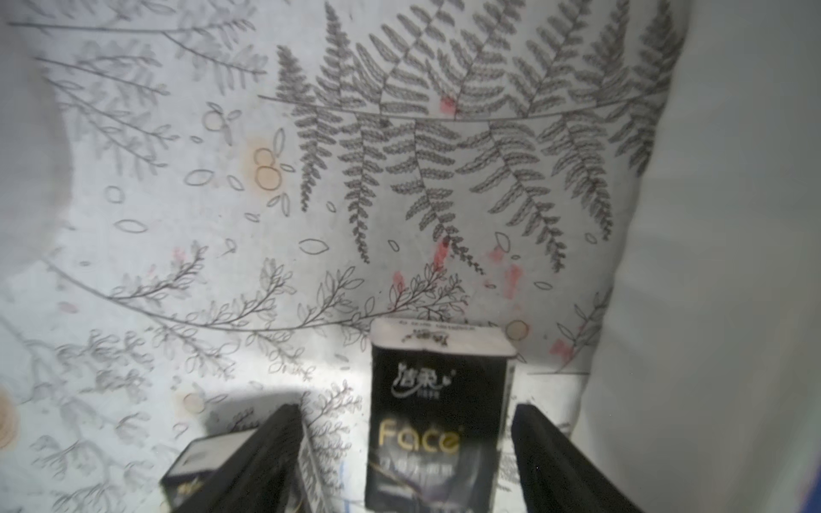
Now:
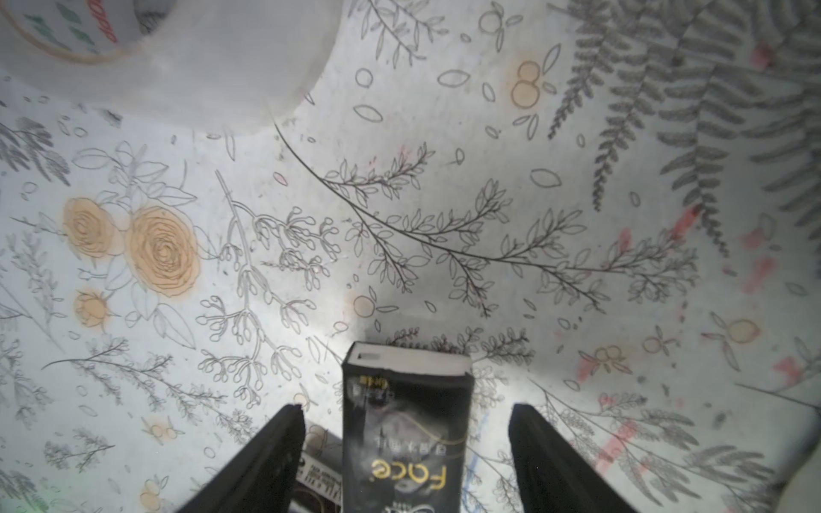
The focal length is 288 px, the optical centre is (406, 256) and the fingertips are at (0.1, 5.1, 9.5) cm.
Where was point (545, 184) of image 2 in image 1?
[315, 251]
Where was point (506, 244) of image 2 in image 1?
[302, 312]
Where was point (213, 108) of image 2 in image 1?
out of view
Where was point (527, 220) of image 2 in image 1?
[312, 286]
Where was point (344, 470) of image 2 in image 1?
out of view
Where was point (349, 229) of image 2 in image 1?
[154, 337]
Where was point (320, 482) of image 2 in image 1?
out of view
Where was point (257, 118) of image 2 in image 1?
[20, 256]
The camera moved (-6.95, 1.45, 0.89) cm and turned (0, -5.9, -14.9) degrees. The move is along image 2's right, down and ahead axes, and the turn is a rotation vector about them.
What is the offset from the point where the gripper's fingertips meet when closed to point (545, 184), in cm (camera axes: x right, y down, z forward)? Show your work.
Same point in image 1: (315, 251)
Lens distortion: small
With the camera's turn undone = (315, 251) rotated by (0, 5.9, 14.9) degrees = (351, 232)
Disparity in x = 351 - 545 = -194 px
Pixels from centre = 351 - 406 = -55 px
Depth = (focal length × move right - pixels from centre × move ahead) / disparity = (288 × (-6.95) - (-55) × 0.89) / (-194) = (-2001.6 - (-48.95)) / (-194) = -1952.65 / (-194) = 10.1 cm
Right of the camera ≈ 4.9 cm
Down from the camera ≈ -2.3 cm
From the fingertips = (right, down, depth) - fingertips = (4.9, -2.3, 10.1) - (0.1, 5.1, 9.5) = (4.8, -7.4, 0.6) cm
Between the fingers? no
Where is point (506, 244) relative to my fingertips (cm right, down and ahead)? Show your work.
Same point in image 1: (302, 312)
Lens distortion: small
With the camera's turn undone = (302, 312) rotated by (0, 5.9, 14.9) degrees = (324, 286)
Disparity in x = 324 - 506 = -182 px
Pixels from centre = 324 - 406 = -82 px
Depth = (focal length × move right - pixels from centre × move ahead) / disparity = (288 × (-6.95) - (-82) × 0.89) / (-182) = (-2001.6 - (-72.98)) / (-182) = -1928.62 / (-182) = 10.6 cm
Right of the camera = (x - centre x) × depth / focal length = (506 - 406) × 10.6 / 288 = 3.7 cm
Down from the camera = (y - centre y) × depth / focal length = (244 - 256) × 10.6 / 288 = -0.4 cm
From the fingertips = (right, down, depth) - fingertips = (3.7, -0.4, 10.6) - (0.1, 5.1, 9.5) = (3.6, -5.5, 1.1) cm
Between the fingers? no
